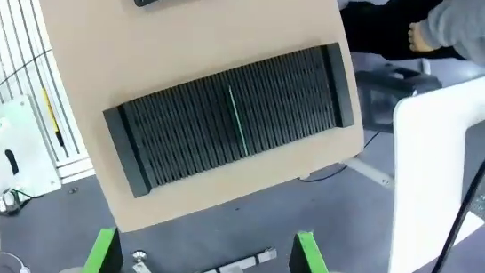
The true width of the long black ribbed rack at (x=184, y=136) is 17.5 centimetres.
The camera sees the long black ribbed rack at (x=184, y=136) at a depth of 60.9 centimetres.
